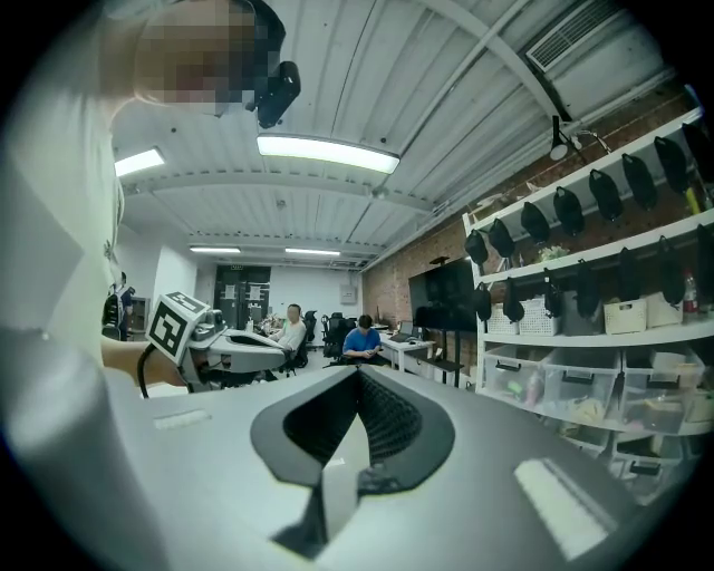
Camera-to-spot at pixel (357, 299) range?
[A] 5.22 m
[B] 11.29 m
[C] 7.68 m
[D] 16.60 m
A
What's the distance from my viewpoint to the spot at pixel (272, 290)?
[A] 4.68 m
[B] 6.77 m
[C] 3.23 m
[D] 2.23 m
A
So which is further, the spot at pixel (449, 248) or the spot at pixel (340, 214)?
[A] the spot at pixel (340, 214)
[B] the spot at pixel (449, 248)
A
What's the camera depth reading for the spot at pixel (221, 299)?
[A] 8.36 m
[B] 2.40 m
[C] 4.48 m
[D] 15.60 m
C
